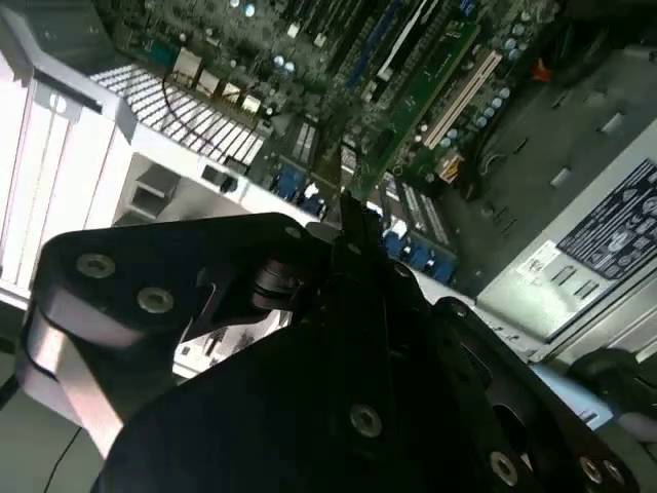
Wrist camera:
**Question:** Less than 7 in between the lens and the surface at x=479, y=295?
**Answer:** no

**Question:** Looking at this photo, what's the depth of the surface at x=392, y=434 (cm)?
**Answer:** 6.5 cm

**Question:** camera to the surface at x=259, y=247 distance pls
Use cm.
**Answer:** 10.9 cm

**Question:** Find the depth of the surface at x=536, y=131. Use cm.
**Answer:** 28.9 cm

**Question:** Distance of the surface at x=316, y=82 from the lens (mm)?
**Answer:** 337 mm

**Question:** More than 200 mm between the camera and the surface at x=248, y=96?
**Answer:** yes

